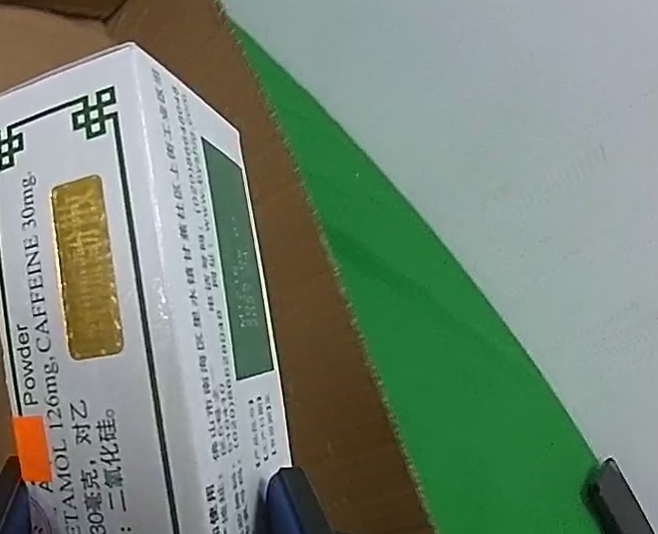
What depth does the camera see the spot at pixel (504, 187) at, in cm? No need to be exact. Reply in plain English.
From where the picture was taken, the spot at pixel (504, 187) is about 65 cm away.
What depth does the camera see the spot at pixel (219, 281) at, in cm? No need to be exact. Reply in plain English.
From where the picture was taken, the spot at pixel (219, 281) is about 12 cm away.
What depth does the camera see the white medicine box seen at (150, 382) at, in cm? No need to be exact. Reply in plain English.
From where the picture was taken, the white medicine box seen at (150, 382) is about 10 cm away.
What depth does the camera see the spot at pixel (299, 512) at, in cm? No need to be exact. Reply in plain English.
From where the picture was taken, the spot at pixel (299, 512) is about 11 cm away.
What depth does the camera see the spot at pixel (189, 118) at, in cm? No need to be exact. Reply in plain English.
From where the picture was taken, the spot at pixel (189, 118) is about 12 cm away.
What depth does the camera see the spot at pixel (639, 319) at, in cm? No need to be exact. Reply in plain English.
From where the picture was taken, the spot at pixel (639, 319) is about 57 cm away.
